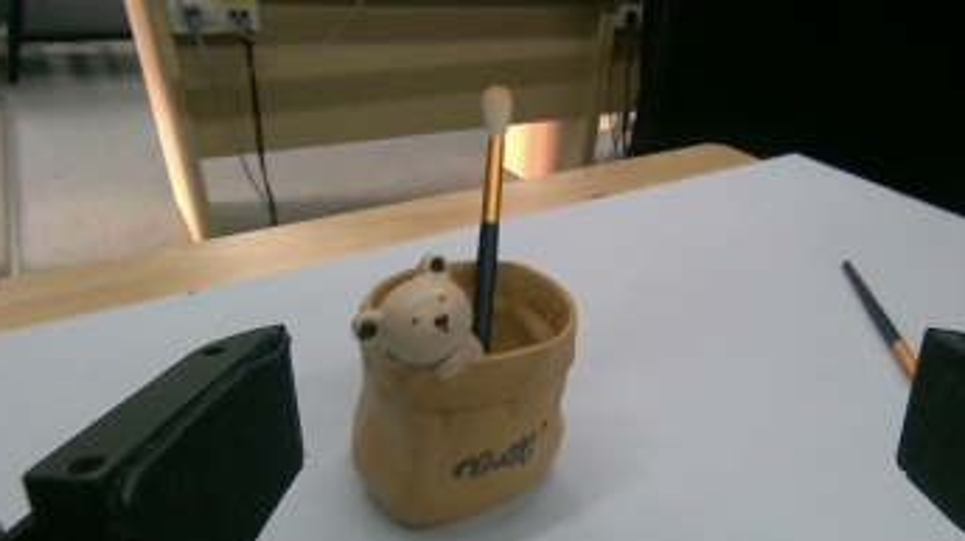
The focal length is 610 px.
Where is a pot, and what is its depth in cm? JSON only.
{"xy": [461, 407], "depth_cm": 20.0}
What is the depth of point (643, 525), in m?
0.242
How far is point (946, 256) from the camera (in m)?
0.474
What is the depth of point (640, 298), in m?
0.383
